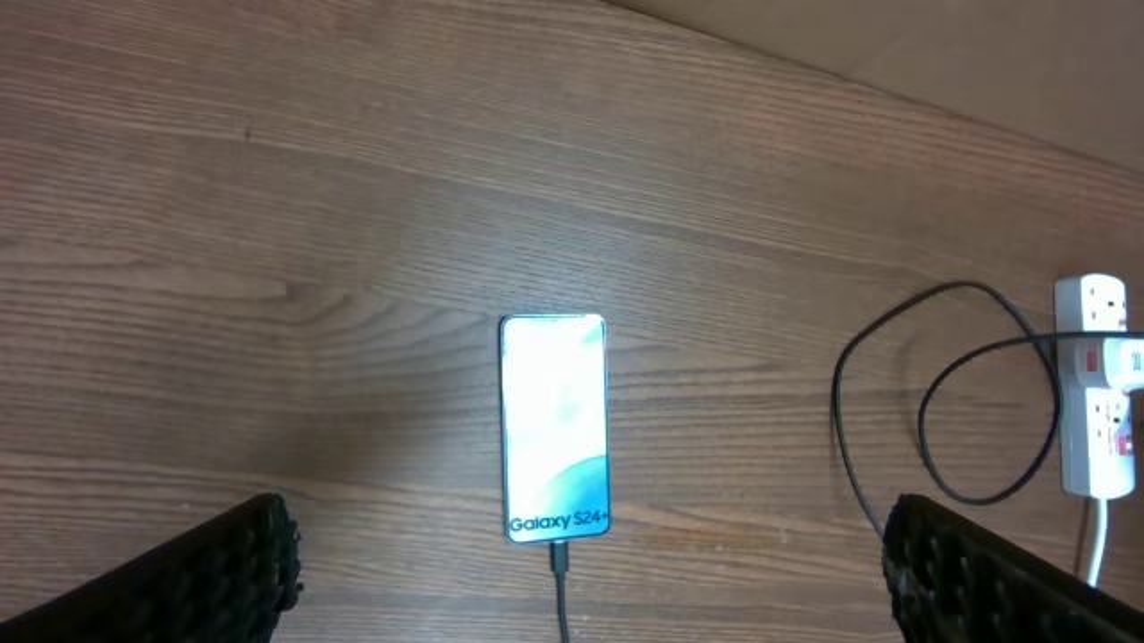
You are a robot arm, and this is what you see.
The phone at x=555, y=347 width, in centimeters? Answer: Roughly 7.4 centimetres.
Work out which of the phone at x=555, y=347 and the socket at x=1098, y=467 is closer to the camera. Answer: The phone.
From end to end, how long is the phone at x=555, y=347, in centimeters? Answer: Roughly 15.7 centimetres.
